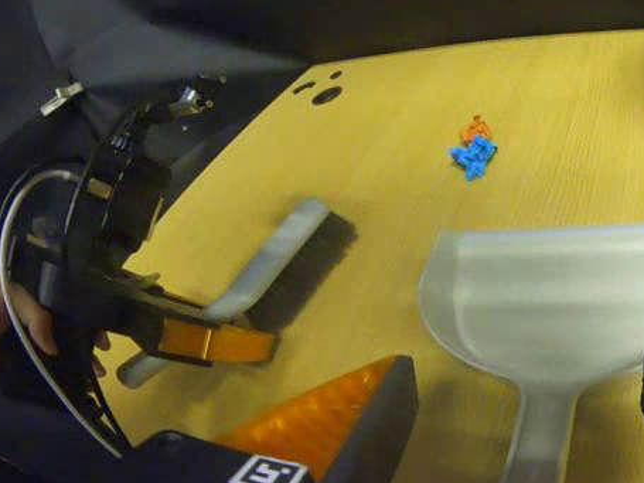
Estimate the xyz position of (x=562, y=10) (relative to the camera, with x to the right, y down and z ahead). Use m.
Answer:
(0.306, -0.362, 0.478)

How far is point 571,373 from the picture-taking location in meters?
0.236

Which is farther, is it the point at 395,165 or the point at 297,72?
the point at 297,72

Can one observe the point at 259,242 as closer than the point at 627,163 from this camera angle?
No

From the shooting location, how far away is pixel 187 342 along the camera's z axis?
28.8 cm

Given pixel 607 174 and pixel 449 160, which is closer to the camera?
pixel 607 174

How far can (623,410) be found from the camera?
20.3cm

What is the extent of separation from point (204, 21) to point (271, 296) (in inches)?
26.90

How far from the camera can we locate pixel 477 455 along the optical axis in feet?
0.790

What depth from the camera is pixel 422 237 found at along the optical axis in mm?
387

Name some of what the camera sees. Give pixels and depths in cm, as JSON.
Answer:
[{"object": "dustpan", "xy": [569, 298], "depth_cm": 26.9}, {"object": "trash", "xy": [473, 150], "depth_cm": 40.3}]

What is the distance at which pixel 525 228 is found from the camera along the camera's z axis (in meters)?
0.333

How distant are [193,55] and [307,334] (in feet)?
2.368

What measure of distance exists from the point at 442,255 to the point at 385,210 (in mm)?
116

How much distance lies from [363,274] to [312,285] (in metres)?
0.051

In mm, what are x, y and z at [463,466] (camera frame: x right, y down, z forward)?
(68, 160, 241)

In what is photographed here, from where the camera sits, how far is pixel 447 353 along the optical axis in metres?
0.300

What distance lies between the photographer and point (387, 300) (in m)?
0.360
